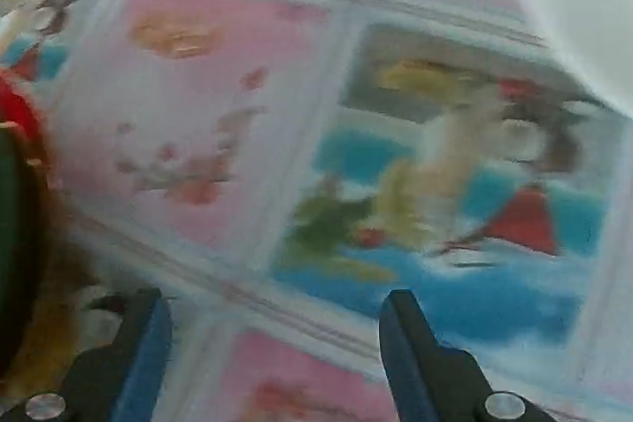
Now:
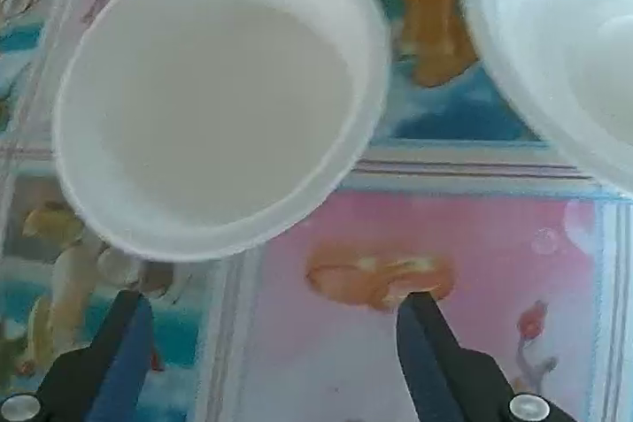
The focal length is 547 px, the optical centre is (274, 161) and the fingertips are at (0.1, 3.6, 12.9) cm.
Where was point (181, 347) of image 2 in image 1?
[580, 233]
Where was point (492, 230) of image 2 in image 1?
out of view
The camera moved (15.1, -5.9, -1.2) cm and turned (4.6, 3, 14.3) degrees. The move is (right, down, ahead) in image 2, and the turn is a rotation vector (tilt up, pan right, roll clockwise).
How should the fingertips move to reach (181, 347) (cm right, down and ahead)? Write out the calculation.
In image 1: (580, 233)
Lens distortion: too large to triangulate
Depth by eye ≈ 20.4 cm
Right of the camera ≈ -3.6 cm
Down from the camera ≈ 7.3 cm
From the fingertips = (right, down, depth) - fingertips = (-3.6, 7.3, 20.4) - (0.1, 3.6, 12.9) = (-3.7, 3.7, 7.5) cm
Is that point where the fingertips would close? no
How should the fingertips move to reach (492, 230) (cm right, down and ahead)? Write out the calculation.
In image 1: out of view, so can't triangulate
Depth by eye ≈ 18.0 cm
Right of the camera ≈ 7.6 cm
Down from the camera ≈ 2.4 cm
From the fingertips = (right, down, depth) - fingertips = (7.6, 2.4, 18.0) - (0.1, 3.6, 12.9) = (7.5, -1.2, 5.1) cm
Is that point where the fingertips would close? no
